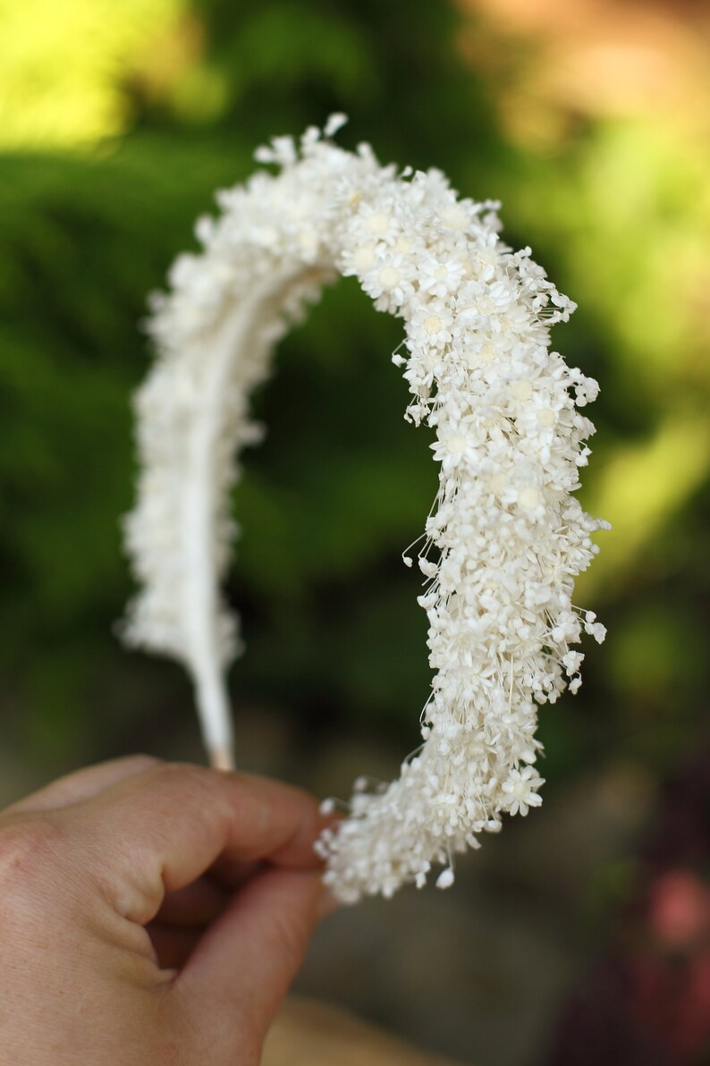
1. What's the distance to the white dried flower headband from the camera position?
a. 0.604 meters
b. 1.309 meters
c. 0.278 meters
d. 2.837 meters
c
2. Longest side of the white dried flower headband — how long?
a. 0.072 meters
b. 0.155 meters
b
